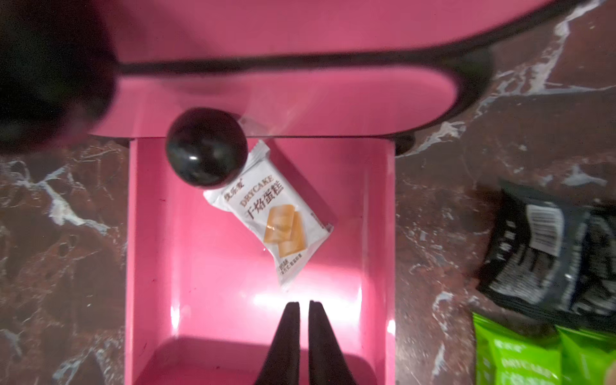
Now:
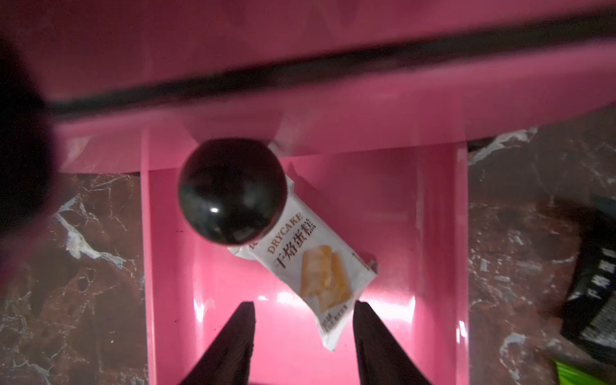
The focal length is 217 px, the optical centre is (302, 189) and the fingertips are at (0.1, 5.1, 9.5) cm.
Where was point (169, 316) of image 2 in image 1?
[147, 274]
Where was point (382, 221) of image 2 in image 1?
[338, 192]
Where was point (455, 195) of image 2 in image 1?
[387, 172]
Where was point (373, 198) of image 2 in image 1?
[333, 173]
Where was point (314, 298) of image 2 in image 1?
[275, 246]
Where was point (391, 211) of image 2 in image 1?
[346, 185]
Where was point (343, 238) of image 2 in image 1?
[306, 204]
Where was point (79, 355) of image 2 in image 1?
[53, 318]
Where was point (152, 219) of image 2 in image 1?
[138, 178]
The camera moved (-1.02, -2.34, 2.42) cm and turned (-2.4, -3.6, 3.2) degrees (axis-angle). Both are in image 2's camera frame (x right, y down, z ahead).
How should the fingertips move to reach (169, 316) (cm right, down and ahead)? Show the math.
Same point in image 1: (147, 274)
Lens distortion: small
Corrected for the turn = (147, 274) rotated by (2.4, 3.6, -3.2) degrees = (173, 268)
Disparity in y = 268 − 316 = -48 px
Pixels from centre = 268 − 189 = 79 px
Depth = (focal length × move down − pixels from centre × move ahead) / disparity = (217 × (-2.34) − 79 × 2.42) / (-48) = (-507.78 − 191.18) / (-48) = -698.96 / (-48) = 14.6 cm
Right of the camera ≈ -9.0 cm
Down from the camera ≈ 8.0 cm
From the fingertips = (right, down, depth) − fingertips = (-9.0, 8.0, 14.6) − (0.1, 5.1, 9.5) = (-9.1, 2.9, 5.1) cm
Between the fingers? no
